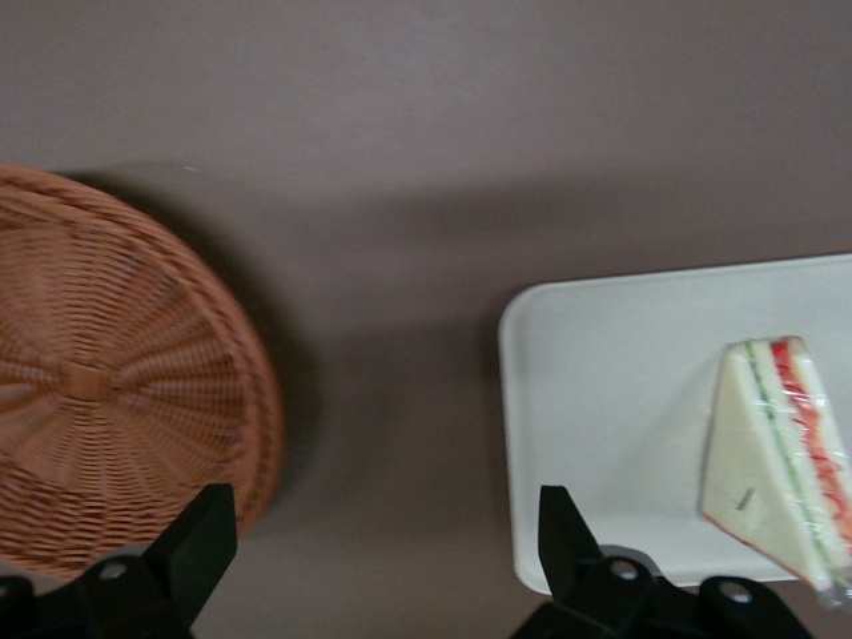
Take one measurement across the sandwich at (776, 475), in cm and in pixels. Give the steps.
Real size ≈ 14.1 cm
Edge pixels: (776, 338), (776, 562)
Size in pixels = 562 - 338 = 224 px
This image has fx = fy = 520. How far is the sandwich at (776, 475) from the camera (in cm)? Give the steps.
Depth = focal length × real size / size in pixels = 520 × 14.1 / 224 = 32.7 cm
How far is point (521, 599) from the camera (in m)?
0.438
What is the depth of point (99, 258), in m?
0.328
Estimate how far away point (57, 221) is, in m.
0.317
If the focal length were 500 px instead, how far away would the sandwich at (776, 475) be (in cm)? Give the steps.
Depth = focal length × real size / size in pixels = 500 × 14.1 / 224 = 31.5 cm
